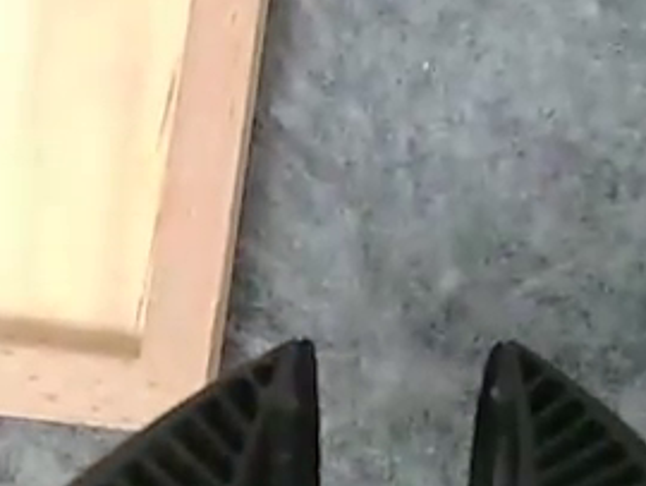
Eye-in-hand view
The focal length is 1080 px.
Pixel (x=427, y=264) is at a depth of 0.16 m.
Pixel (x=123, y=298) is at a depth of 0.16 m.
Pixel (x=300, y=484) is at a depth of 0.12 m.
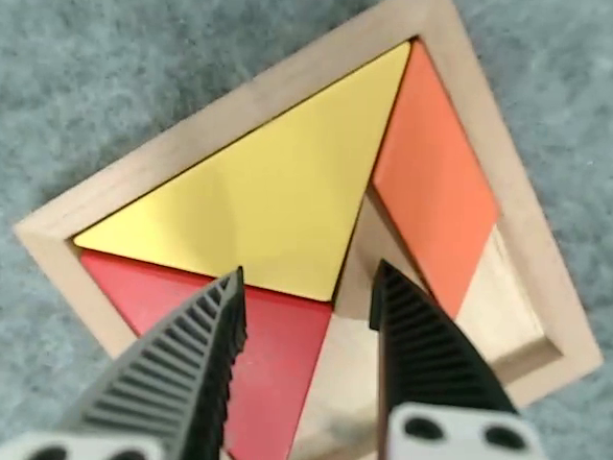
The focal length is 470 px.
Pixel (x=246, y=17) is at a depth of 0.11 m.
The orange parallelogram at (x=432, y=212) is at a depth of 0.12 m.
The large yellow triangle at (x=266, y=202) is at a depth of 0.11 m.
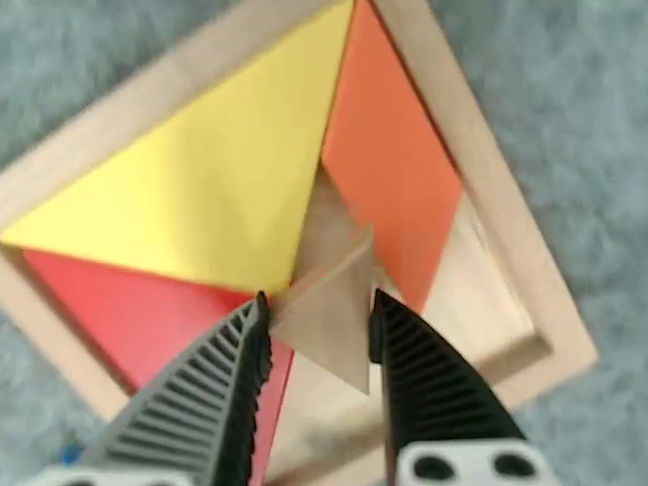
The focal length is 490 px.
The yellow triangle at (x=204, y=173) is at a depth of 0.11 m.
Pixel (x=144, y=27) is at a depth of 0.11 m.
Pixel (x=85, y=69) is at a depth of 0.11 m.
